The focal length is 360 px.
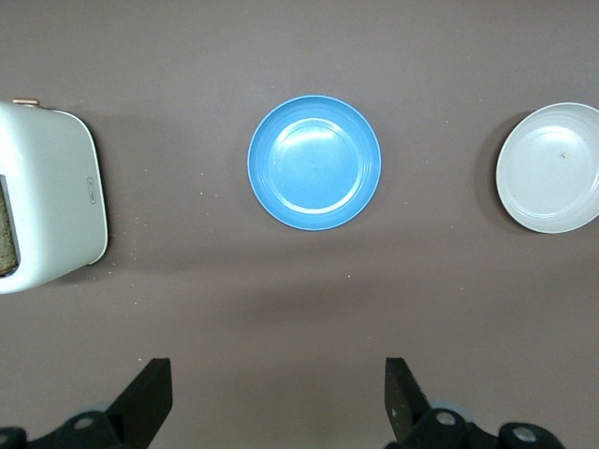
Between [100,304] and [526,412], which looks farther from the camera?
[526,412]

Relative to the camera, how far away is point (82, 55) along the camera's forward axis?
52.7 centimetres

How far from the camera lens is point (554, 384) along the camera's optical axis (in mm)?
643

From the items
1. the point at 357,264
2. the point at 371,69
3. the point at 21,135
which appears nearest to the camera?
the point at 21,135

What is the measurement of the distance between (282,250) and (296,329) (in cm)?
14.0

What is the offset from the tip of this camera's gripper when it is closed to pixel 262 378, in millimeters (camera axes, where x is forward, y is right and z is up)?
(461, -59, -197)

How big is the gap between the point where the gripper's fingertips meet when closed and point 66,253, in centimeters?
41.9

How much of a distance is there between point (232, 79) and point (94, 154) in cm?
23.3

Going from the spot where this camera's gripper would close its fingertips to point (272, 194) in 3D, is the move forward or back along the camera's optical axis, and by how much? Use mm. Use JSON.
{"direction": "forward", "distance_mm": 395}

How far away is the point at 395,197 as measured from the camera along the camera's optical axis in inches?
22.68

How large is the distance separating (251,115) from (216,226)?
0.181m

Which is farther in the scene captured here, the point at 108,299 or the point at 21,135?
the point at 108,299

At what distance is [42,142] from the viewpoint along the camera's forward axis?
426 millimetres

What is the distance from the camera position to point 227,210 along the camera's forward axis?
57.3 centimetres

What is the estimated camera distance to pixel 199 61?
53.3cm

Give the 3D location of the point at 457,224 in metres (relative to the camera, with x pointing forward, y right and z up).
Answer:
(0.585, 0.250, 0.007)

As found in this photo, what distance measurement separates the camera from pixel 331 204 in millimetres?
568

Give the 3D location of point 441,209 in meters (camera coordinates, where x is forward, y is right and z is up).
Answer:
(0.581, 0.223, 0.031)

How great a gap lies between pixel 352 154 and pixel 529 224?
302 mm

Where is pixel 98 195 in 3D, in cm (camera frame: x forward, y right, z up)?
(53.8, -30.4, 5.0)

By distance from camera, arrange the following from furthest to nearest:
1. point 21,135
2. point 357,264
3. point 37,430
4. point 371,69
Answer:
1. point 37,430
2. point 357,264
3. point 371,69
4. point 21,135

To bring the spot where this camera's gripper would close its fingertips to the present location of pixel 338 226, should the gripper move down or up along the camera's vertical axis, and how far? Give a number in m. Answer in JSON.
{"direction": "up", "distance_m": 0.065}

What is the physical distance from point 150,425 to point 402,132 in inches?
20.70

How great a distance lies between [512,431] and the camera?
0.318 feet

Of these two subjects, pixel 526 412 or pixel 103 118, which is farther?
pixel 526 412

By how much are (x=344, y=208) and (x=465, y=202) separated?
0.196 m

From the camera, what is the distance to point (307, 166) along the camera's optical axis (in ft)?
1.828
